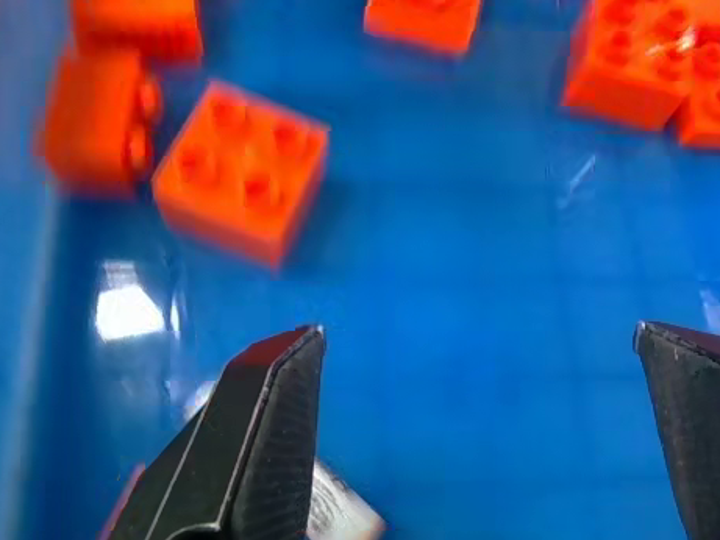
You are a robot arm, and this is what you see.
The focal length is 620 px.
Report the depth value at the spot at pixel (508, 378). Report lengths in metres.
About 0.151 metres.
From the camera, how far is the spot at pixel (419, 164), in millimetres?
I'd estimate 173 millimetres.
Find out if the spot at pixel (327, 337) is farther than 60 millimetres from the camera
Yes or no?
Yes
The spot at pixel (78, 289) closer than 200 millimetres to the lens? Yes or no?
Yes
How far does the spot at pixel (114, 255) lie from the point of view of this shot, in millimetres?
Approximately 148 millimetres.
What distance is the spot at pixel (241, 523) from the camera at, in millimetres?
Approximately 61 millimetres.
